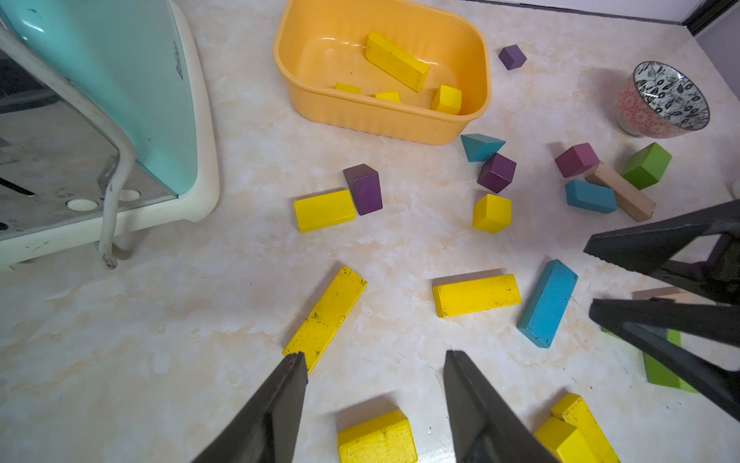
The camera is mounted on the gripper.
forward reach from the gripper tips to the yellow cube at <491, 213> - 20 centimetres
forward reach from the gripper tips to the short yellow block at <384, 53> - 34 centimetres
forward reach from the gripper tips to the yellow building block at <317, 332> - 10 centimetres
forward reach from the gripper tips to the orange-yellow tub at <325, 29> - 36 centimetres
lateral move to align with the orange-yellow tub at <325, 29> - 7 centimetres left
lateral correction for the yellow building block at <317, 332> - Left
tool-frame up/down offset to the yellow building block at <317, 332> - 10 centimetres down
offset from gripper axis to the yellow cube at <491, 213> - 13 centimetres right / 3 centimetres down
